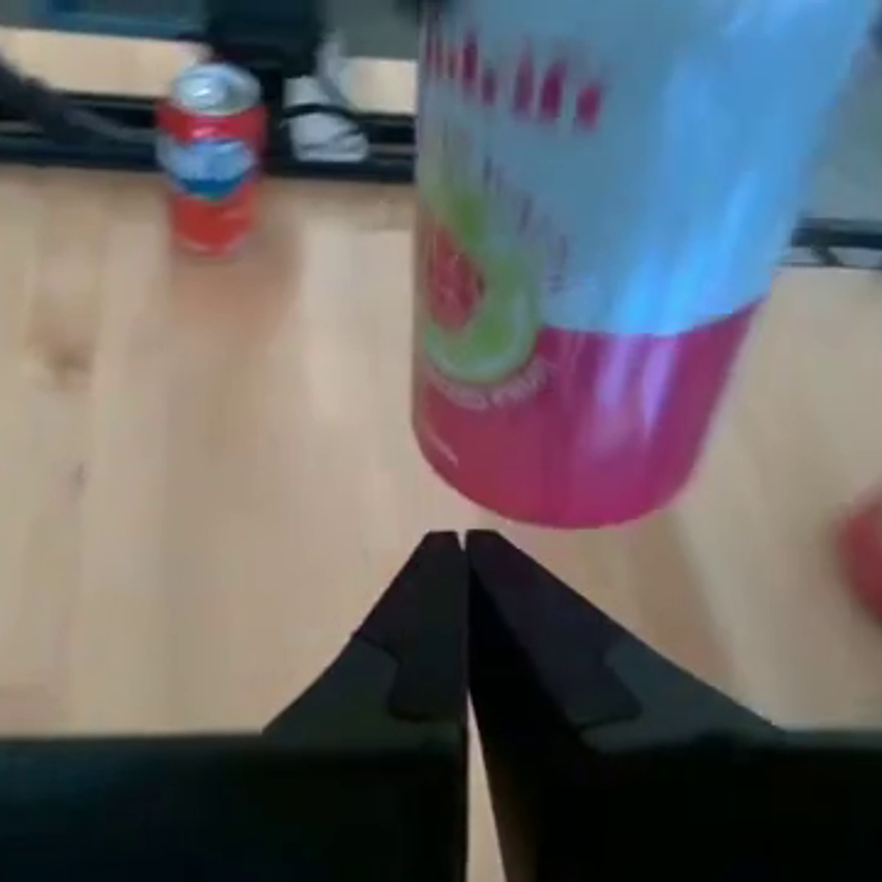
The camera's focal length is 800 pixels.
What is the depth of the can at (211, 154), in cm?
52.9
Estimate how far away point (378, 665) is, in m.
0.069
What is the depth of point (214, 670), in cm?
42.1
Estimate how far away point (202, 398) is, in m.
0.519
